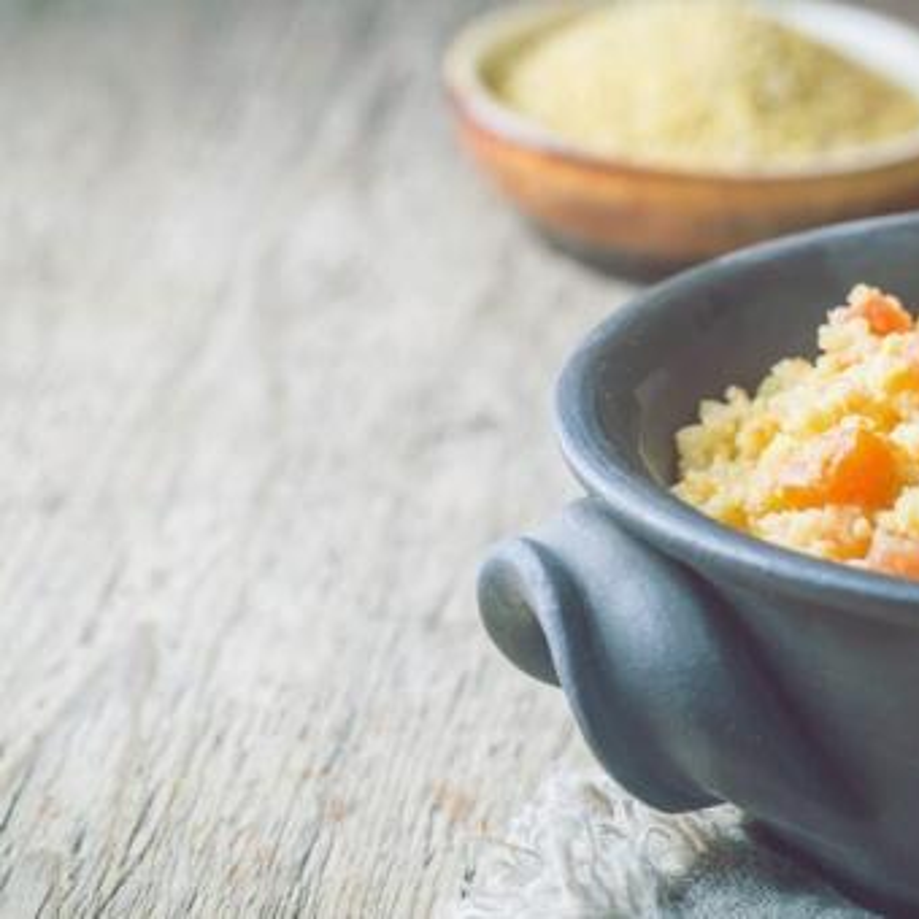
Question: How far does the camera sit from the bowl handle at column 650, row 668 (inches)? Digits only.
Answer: 18.3

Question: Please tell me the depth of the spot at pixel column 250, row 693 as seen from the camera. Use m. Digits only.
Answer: 0.573

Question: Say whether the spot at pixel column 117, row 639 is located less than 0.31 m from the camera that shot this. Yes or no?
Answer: no

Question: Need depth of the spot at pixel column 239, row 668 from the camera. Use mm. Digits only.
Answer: 581

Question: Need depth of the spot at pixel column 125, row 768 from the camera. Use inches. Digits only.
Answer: 21.6

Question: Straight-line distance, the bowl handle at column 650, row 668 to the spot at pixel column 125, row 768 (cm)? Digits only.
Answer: 12.3

